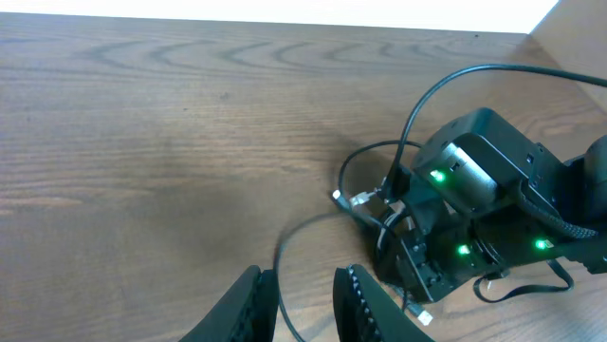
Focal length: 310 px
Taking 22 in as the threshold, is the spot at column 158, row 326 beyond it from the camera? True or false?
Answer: false
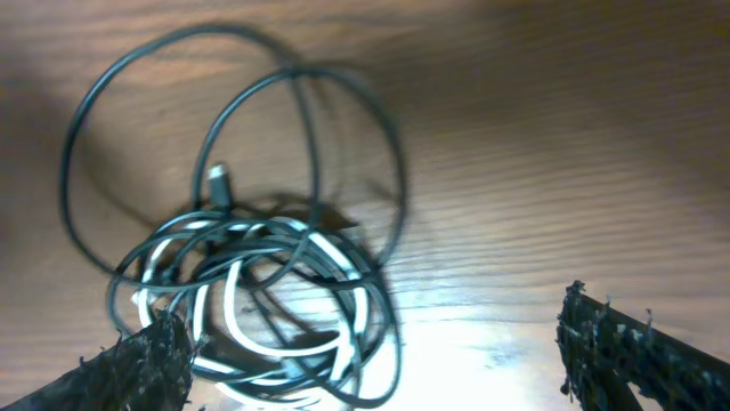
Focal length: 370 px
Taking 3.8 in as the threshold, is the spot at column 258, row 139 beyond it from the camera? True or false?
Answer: true
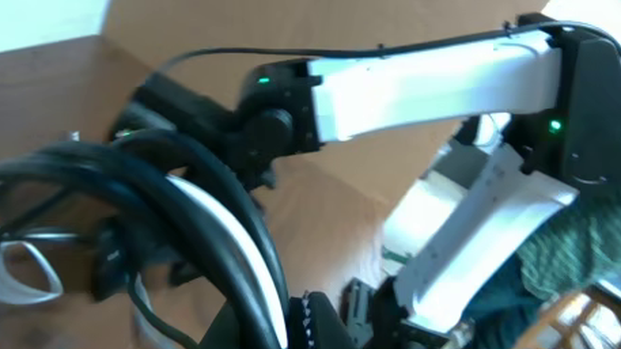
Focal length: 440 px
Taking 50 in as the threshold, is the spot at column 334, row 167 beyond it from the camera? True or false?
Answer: false
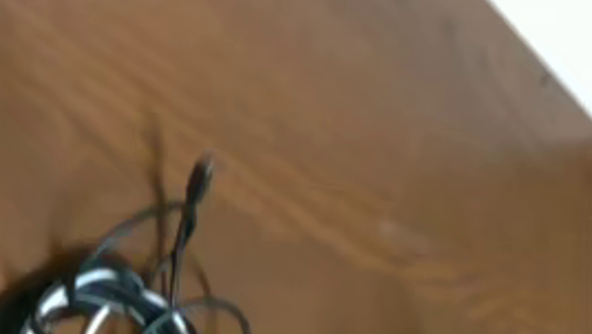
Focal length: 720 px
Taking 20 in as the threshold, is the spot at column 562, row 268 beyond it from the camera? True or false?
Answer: true
